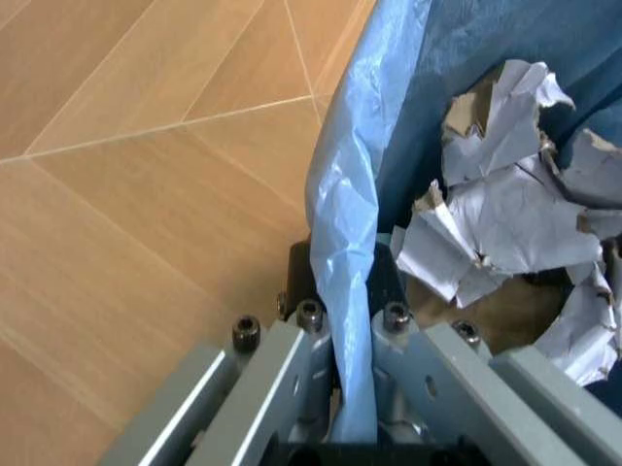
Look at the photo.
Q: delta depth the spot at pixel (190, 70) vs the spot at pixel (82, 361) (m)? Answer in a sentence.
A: My estimate is 0.133 metres.
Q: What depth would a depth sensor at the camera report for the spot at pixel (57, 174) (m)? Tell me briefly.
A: 0.419 metres.
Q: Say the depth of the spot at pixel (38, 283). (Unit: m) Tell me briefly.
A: Maybe 0.379 metres.
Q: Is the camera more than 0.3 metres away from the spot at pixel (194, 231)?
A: yes
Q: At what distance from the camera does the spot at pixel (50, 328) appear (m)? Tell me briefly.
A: Looks like 0.367 metres.
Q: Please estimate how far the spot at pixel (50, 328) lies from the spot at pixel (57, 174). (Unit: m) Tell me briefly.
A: About 0.157 metres.
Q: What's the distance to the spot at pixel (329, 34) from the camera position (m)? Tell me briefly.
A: About 0.564 metres.
